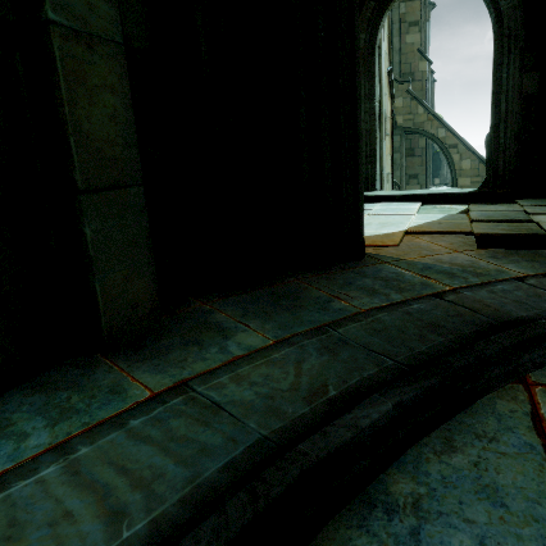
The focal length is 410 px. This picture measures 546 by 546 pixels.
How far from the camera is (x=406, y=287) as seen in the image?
309cm

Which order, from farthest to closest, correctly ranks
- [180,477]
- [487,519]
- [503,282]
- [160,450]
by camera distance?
1. [503,282]
2. [160,450]
3. [180,477]
4. [487,519]

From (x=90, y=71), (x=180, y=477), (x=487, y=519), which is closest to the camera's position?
(x=487, y=519)

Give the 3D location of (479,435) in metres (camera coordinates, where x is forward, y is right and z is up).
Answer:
(1.57, 0.81, -0.63)

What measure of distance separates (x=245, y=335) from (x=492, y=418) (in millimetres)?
1390

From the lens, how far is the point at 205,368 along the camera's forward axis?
2165 mm

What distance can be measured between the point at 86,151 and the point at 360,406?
1.85 metres

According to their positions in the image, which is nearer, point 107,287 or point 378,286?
point 107,287

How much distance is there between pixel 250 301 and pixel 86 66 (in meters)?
1.78

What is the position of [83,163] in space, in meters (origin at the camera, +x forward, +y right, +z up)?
(2.20, -0.97, 0.58)

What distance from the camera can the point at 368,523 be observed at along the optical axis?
49.8 inches

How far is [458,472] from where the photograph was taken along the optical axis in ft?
4.61

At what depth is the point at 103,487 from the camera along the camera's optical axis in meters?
1.45

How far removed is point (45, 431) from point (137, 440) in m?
0.42

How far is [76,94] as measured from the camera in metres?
2.13

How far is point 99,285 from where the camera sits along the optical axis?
2.35m

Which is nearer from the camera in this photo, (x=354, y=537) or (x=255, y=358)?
(x=354, y=537)

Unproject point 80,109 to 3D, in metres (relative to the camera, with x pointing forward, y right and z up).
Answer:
(2.16, -0.98, 0.85)

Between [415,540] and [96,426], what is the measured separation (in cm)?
128

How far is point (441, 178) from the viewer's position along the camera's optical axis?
3542 cm

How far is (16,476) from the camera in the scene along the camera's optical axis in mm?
1554

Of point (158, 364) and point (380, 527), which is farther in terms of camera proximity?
point (158, 364)

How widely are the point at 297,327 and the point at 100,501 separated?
4.63ft
